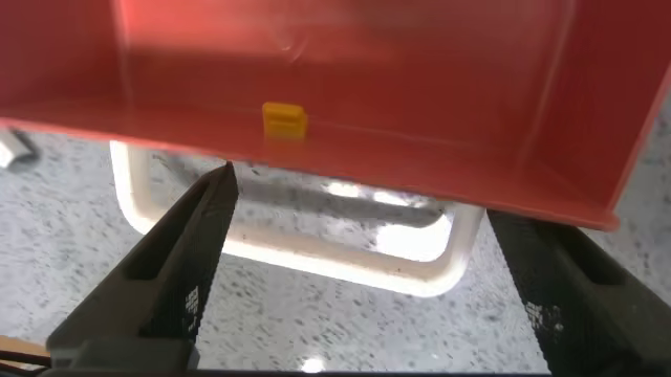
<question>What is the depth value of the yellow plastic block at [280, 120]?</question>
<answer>4.8 inches.</answer>
